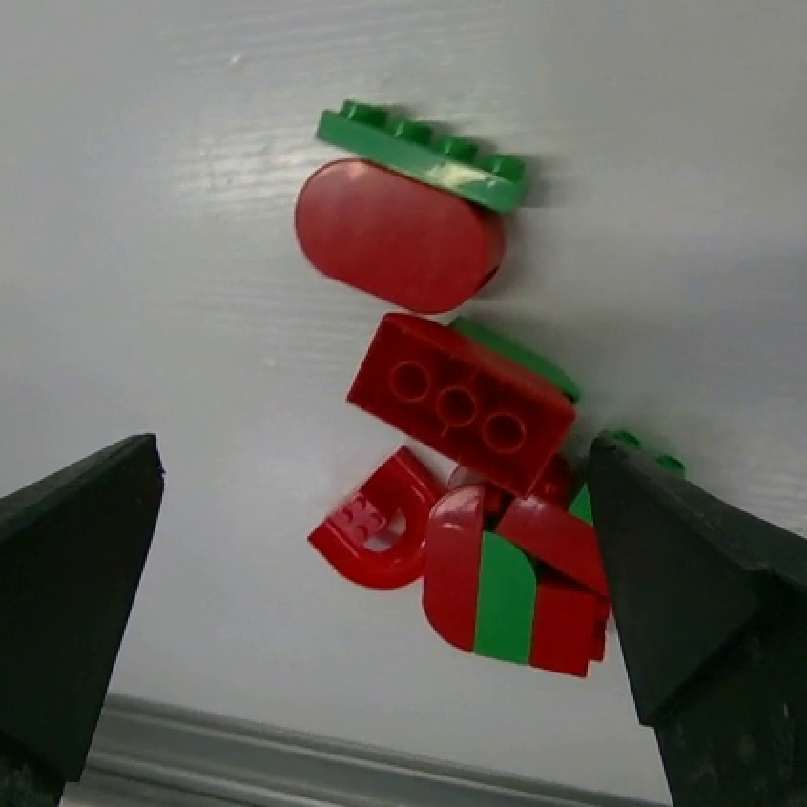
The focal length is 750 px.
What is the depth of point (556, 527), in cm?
23.4
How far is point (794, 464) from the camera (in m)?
0.24
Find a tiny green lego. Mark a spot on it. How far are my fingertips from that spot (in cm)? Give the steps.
Where the fingertips would meet: at (370, 457), depth ≈ 14.9 cm
Tiny green lego: at (403, 145), depth ≈ 22.1 cm
Forward = object depth − fingertip depth = 22.1 − 14.9 = 7.2 cm
Right of the fingertips ≈ 0.7 cm
Down from the fingertips ≈ -8.3 cm
Straight-line distance = √(forward² + right² + down²) = √(7.2² + 0.7² + (-8.3)²) = 11.0 cm
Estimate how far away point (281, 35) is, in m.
0.26
